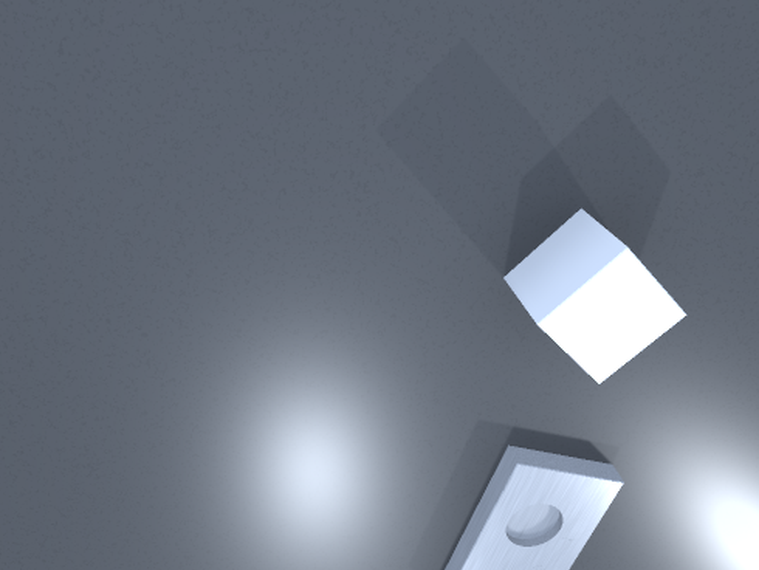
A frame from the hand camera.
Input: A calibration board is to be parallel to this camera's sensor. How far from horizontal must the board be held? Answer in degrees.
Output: Approx. 27°.
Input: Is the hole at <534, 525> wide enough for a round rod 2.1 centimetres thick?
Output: Yes.
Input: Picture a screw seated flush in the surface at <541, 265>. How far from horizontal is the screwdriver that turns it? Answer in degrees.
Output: Approx. 0°.
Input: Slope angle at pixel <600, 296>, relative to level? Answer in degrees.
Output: Approx. 0°.
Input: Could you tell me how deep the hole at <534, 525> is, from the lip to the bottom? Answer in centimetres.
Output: Approx. 0.5 centimetres.
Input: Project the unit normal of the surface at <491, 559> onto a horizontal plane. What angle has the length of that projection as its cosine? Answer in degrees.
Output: Approx. 90°.
